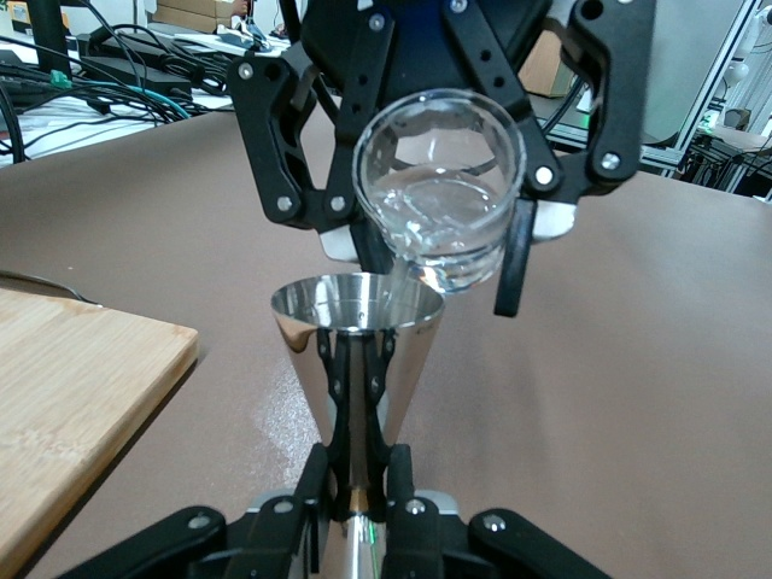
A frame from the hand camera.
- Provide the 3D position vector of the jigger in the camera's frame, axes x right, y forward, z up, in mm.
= (-8, 112, -9)
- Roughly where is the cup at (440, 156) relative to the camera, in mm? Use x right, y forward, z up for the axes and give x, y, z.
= (18, 163, 48)
